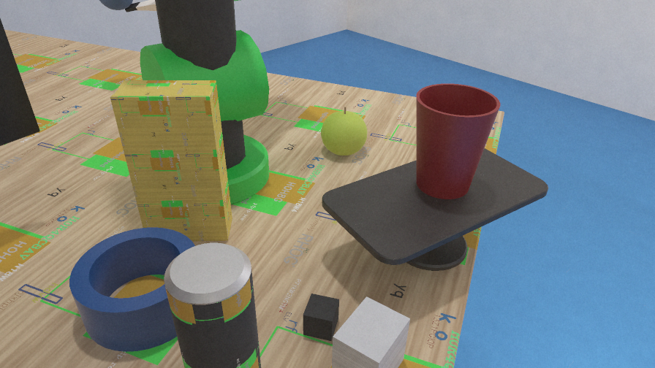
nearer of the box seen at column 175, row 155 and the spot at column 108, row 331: spot at column 108, row 331
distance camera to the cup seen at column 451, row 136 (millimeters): 422
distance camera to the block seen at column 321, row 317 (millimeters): 404
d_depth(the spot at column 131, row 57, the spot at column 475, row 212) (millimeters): 552
